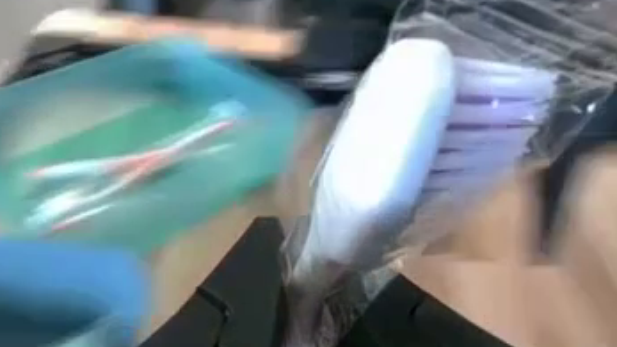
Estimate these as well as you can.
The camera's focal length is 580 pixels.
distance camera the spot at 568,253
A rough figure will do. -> 50 cm
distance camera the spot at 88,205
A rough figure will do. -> 43 cm
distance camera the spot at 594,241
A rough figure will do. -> 52 cm
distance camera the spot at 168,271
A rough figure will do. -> 42 cm
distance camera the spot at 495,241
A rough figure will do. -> 50 cm
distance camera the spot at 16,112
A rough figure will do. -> 48 cm
